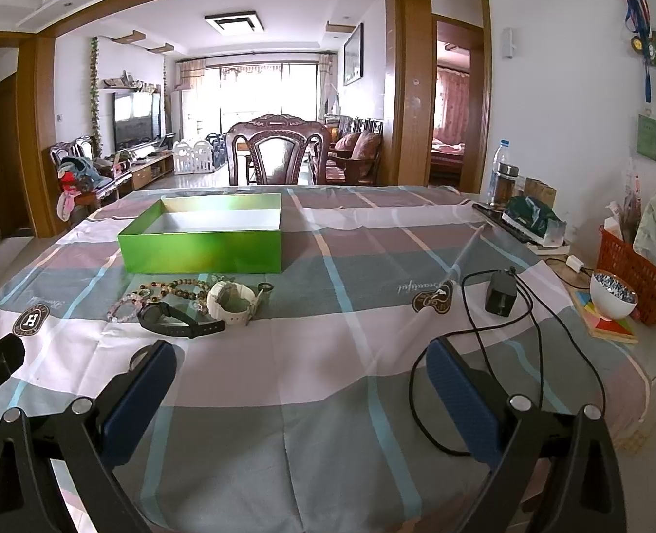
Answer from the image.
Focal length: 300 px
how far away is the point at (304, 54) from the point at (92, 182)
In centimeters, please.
453.5 cm.

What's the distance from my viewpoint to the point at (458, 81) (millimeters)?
4187 mm.

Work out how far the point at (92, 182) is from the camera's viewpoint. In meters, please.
2.307 m.

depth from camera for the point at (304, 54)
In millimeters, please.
4742 mm.

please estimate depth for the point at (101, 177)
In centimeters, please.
248.9 cm.

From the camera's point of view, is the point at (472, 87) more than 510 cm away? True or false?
False.

